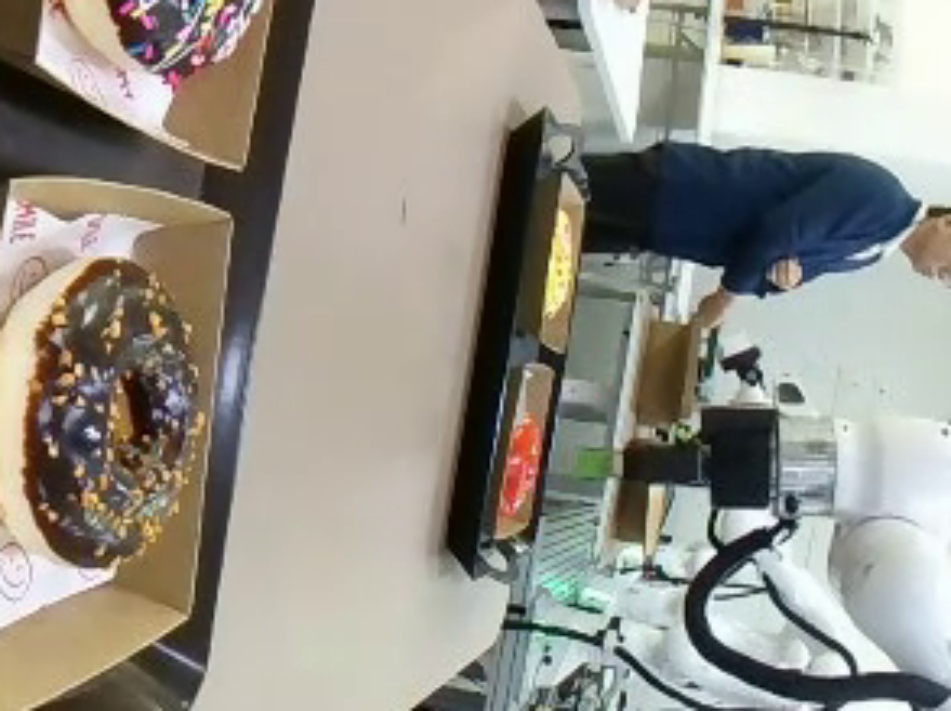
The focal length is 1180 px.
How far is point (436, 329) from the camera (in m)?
0.793
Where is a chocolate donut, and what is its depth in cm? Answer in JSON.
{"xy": [95, 423], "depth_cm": 32.6}
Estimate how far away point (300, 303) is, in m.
0.560
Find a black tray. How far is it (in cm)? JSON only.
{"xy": [504, 349], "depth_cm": 90.5}
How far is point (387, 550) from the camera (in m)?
0.769
